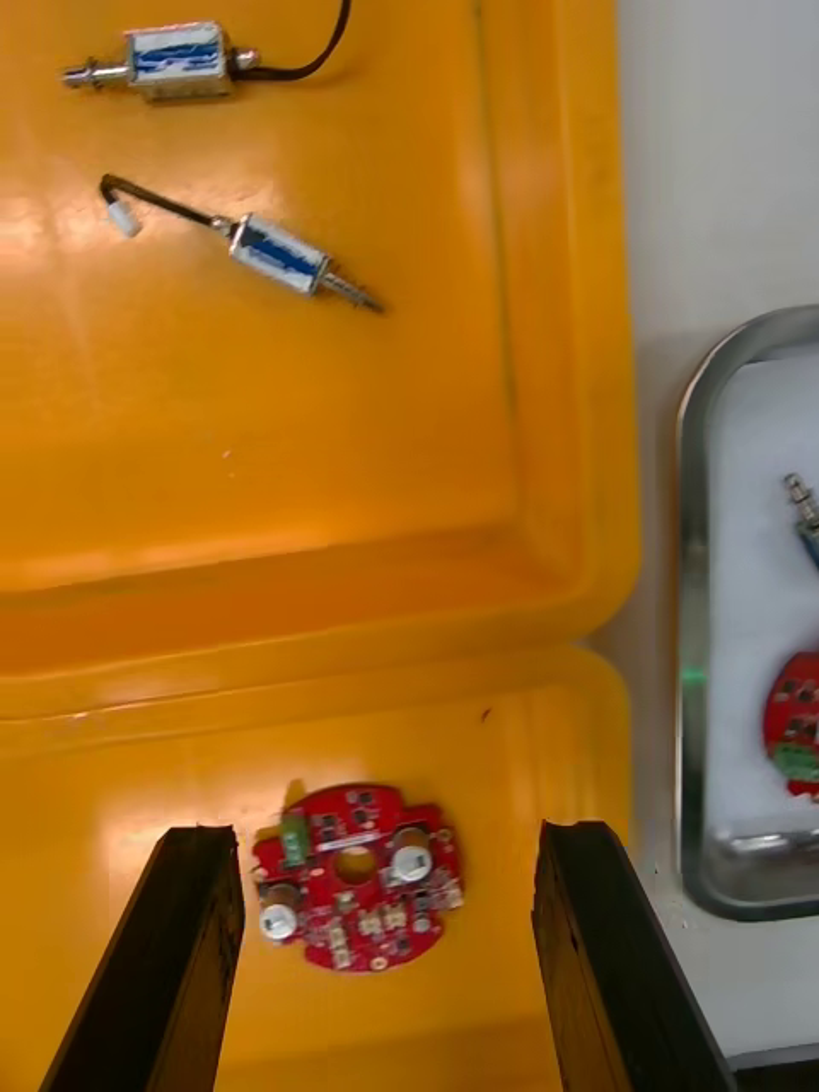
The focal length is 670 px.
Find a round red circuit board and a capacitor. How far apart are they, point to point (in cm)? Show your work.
Round red circuit board: at (354, 877), depth ≈ 30.1 cm
Capacitor: at (410, 850), depth ≈ 27.8 cm
Gap in the image plane ≈ 3.4 cm
Depth gap = 30.1 - 27.8 = 2.3 cm
Distance = √(gap in the image plane² + depth gap²) = √(3.4² + 2.3²) = 4.1 cm
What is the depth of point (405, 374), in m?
0.24
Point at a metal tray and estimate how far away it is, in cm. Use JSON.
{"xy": [726, 871], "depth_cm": 29.7}
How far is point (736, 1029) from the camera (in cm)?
35.0
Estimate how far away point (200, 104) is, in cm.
21.7
